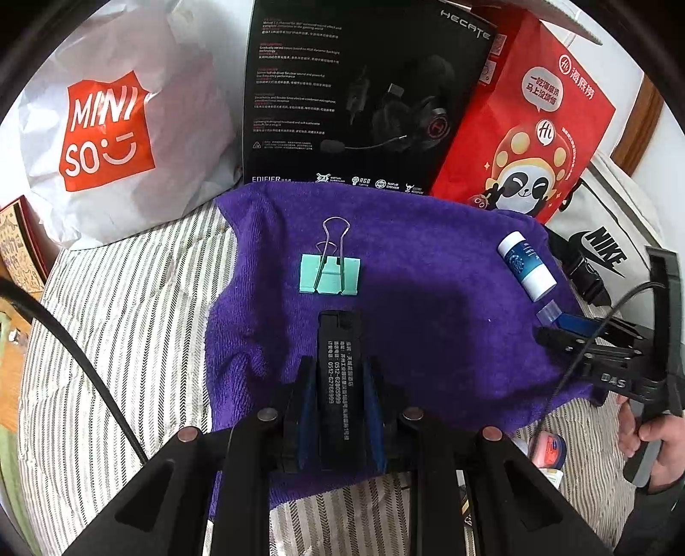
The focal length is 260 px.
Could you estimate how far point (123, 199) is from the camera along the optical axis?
0.465 feet

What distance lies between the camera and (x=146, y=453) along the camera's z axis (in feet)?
0.352

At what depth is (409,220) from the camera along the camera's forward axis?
237 millimetres

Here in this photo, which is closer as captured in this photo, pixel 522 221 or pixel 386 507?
pixel 386 507

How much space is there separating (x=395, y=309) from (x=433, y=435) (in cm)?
13.2

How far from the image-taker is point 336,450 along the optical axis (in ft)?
0.313

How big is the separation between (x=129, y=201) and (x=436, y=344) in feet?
0.865

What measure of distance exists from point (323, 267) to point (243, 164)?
0.139 meters

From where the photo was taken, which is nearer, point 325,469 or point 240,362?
point 325,469

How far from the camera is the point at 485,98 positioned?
0.547ft

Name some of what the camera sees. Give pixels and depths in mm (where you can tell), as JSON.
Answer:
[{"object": "green binder clip", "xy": [329, 273], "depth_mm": 182}, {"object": "towel", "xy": [428, 265], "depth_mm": 225}, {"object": "white bag", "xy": [107, 128]}]

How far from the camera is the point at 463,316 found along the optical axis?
20.1cm

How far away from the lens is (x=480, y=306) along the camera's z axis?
8.30 inches

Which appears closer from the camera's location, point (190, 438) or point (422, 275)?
point (190, 438)

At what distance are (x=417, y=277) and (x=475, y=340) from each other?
7.2cm

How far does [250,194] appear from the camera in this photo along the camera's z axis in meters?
0.183

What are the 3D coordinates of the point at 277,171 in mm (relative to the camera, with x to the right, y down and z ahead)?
(-59, -122, 231)

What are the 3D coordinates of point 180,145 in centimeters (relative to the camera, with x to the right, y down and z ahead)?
(-11.6, -11.2, 14.4)
